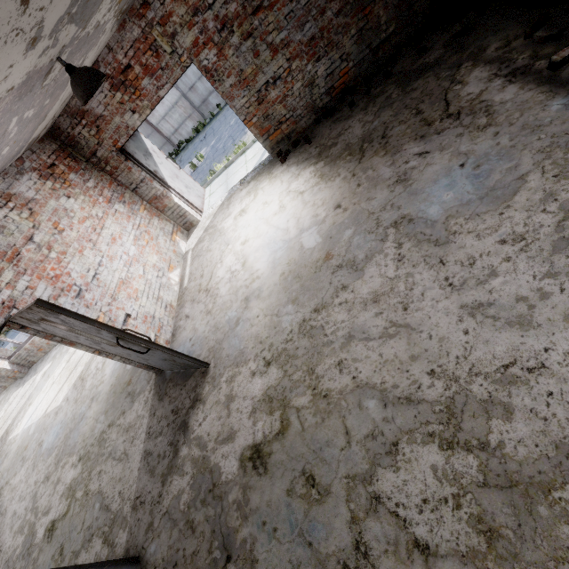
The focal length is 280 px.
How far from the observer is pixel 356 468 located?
2314 millimetres

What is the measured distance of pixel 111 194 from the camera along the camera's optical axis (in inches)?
232

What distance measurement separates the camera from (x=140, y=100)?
5219mm

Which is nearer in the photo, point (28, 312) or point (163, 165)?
point (28, 312)

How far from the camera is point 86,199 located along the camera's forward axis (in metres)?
5.30

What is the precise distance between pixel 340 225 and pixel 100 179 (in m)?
5.15

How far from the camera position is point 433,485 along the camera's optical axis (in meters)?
1.96

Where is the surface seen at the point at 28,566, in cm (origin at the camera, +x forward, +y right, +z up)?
(455, -410, -451)

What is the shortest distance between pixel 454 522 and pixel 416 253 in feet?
7.07

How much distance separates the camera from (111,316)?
4.52 meters

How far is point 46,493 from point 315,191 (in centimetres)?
738

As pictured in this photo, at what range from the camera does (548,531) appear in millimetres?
1571

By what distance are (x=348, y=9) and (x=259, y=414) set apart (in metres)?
6.32

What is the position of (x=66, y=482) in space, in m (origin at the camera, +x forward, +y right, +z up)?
(5.08, -3.90, -3.53)

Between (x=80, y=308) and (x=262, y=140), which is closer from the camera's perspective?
(x=80, y=308)

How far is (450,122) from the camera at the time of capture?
11.5 ft

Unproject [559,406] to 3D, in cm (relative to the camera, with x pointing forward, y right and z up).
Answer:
(177, 172, -76)

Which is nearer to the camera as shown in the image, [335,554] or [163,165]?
[335,554]

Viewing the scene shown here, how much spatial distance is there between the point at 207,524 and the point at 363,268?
10.3ft

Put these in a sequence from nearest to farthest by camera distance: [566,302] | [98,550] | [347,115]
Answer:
1. [566,302]
2. [98,550]
3. [347,115]

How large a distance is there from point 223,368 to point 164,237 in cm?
394

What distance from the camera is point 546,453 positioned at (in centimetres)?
171

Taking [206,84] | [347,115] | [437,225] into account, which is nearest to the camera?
[437,225]
